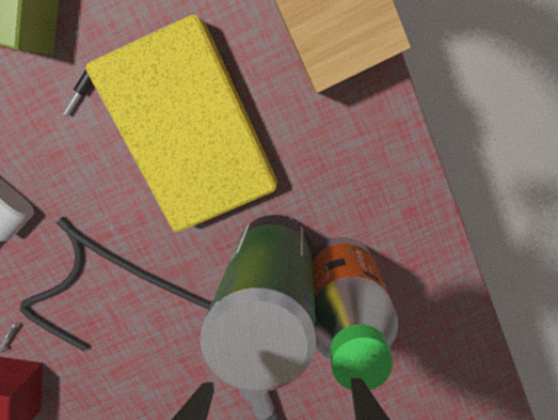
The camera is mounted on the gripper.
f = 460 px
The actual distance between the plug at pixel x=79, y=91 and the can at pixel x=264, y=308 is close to 20.0 cm.
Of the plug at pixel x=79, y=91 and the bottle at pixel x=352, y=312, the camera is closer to the bottle.
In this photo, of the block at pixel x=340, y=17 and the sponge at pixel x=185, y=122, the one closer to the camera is the block.
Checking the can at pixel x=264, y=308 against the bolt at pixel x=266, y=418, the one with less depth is the can.
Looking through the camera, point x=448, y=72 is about 99.7 cm away.
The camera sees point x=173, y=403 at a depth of 37.6 cm.
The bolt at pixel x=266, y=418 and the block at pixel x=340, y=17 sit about 28.6 cm from each other.
